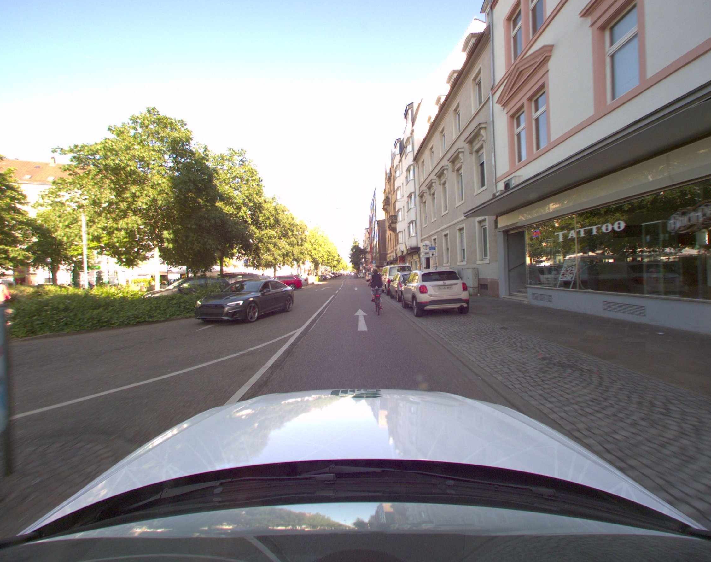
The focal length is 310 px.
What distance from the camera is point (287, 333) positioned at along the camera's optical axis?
7787 mm

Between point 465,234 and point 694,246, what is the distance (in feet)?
28.6

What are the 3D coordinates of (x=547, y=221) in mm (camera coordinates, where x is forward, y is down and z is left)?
(11585, -2224, -7243)

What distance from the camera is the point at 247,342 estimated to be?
22.5ft

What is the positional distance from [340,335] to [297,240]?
3303 centimetres

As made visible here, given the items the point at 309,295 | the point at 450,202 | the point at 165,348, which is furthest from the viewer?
the point at 309,295

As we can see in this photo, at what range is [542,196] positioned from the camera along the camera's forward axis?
33.5ft

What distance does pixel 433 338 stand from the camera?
706 cm

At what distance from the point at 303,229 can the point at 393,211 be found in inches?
586

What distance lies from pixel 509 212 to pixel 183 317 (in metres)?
12.9

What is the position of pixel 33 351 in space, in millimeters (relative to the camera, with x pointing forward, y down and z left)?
(6272, 1434, 6657)

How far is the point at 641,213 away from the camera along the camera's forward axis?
13.0 meters

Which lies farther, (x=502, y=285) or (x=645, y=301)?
(x=502, y=285)

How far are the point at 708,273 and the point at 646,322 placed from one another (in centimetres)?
459

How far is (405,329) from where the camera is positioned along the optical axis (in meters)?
8.10

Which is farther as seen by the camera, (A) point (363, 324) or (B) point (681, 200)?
(B) point (681, 200)

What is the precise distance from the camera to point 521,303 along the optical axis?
11290mm

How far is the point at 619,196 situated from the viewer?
7.23 meters

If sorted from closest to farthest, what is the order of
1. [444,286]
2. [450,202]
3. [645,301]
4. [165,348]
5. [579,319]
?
1. [165,348]
2. [645,301]
3. [579,319]
4. [444,286]
5. [450,202]

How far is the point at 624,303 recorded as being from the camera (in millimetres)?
7360

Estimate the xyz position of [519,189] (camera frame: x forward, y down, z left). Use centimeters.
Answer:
(911, -270, -489)

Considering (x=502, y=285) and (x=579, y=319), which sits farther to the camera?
(x=502, y=285)

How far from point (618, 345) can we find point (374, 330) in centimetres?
491
